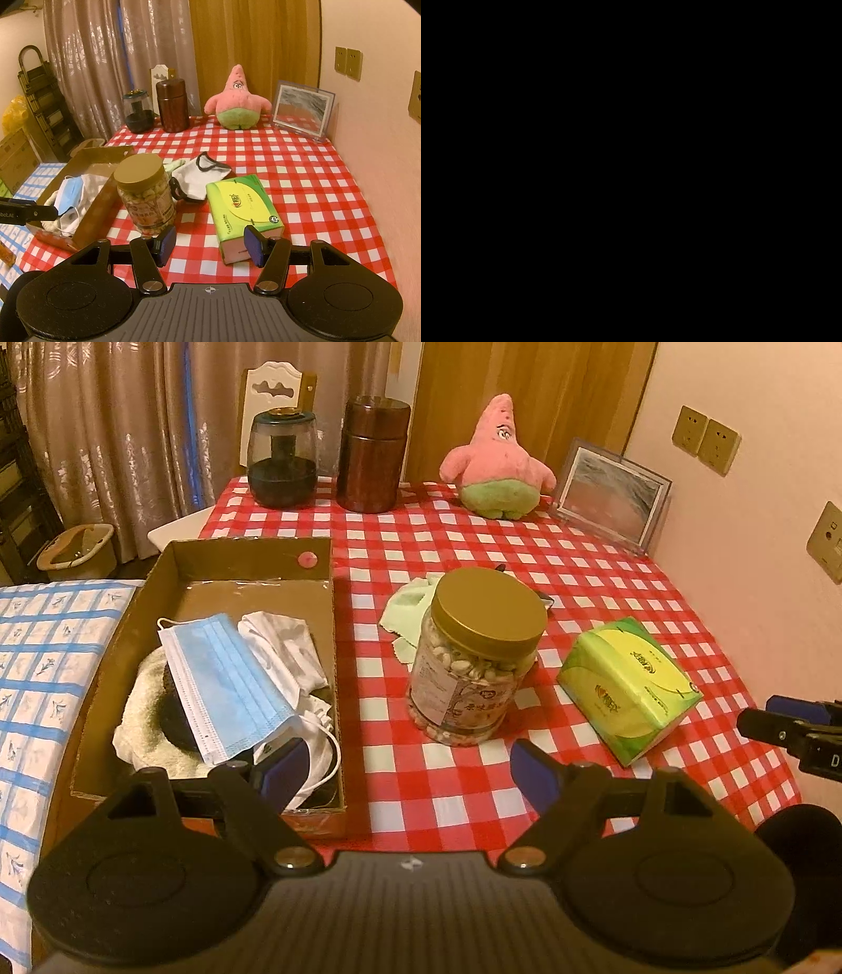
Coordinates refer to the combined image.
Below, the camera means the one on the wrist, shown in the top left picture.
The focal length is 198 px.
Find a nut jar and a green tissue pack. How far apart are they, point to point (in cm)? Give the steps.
Nut jar: at (146, 194), depth ≈ 32.7 cm
Green tissue pack: at (241, 208), depth ≈ 30.4 cm
Offset across the image ≈ 16.2 cm
Depth offset = 32.7 - 30.4 = 2.3 cm
Total distance = √(offset across the image² + depth offset²) = √(16.2² + 2.3²) = 16.4 cm
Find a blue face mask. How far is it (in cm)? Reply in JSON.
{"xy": [69, 193], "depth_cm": 40.1}
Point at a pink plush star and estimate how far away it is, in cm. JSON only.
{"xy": [238, 101], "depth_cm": 63.1}
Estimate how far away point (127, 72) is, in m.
1.507
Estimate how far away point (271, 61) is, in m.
0.645
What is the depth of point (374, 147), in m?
0.349
